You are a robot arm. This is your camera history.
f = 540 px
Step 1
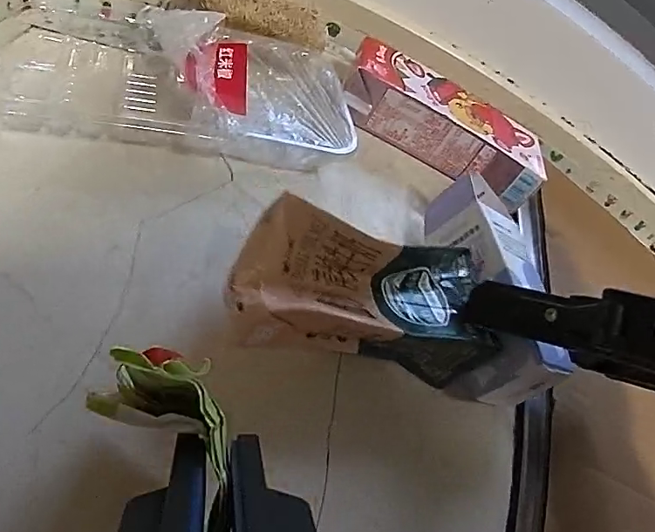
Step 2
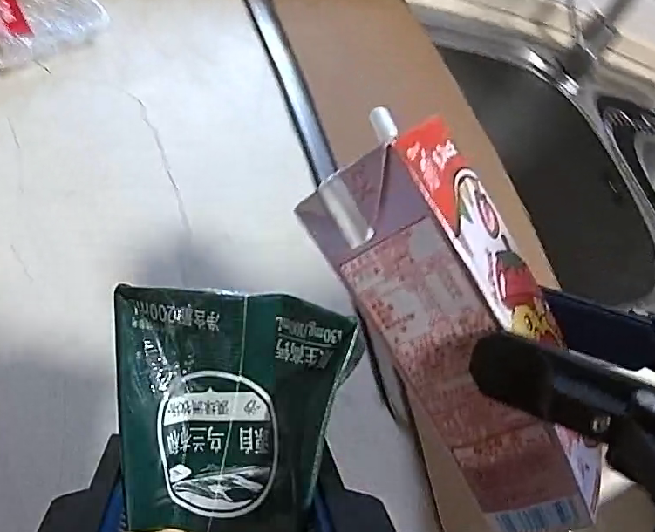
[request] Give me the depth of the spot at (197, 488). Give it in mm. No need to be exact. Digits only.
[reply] 91
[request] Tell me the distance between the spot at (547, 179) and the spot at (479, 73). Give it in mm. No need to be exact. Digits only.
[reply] 147
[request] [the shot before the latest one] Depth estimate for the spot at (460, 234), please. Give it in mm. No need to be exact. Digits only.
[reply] 249
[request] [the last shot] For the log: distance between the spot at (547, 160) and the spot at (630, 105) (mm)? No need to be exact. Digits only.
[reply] 354
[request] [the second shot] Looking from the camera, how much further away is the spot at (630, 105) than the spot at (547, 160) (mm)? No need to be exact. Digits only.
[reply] 197
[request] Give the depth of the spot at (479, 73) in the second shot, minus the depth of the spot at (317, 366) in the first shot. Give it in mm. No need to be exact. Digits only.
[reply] 376
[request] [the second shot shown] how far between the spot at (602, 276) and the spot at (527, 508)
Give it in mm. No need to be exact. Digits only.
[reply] 368
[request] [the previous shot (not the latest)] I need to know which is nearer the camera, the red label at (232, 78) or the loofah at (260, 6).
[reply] red label
